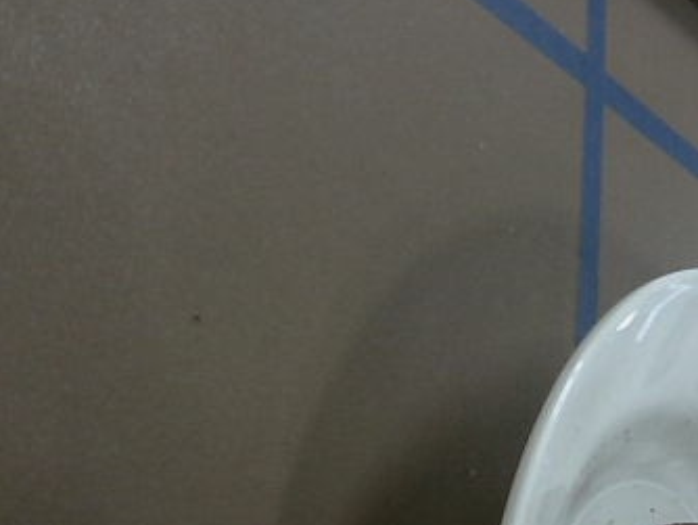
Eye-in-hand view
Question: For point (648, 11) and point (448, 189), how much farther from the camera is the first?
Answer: It's 8.8 cm deeper.

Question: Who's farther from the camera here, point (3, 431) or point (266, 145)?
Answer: Point (266, 145) is more distant.

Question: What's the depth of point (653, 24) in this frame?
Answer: It's 31.0 cm away.

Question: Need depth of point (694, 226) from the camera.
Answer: The camera is 31.2 cm from point (694, 226).

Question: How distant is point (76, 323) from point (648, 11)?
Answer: Around 22.7 cm, point to point.

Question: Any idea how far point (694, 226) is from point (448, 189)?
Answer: My estimate is 12.8 cm.

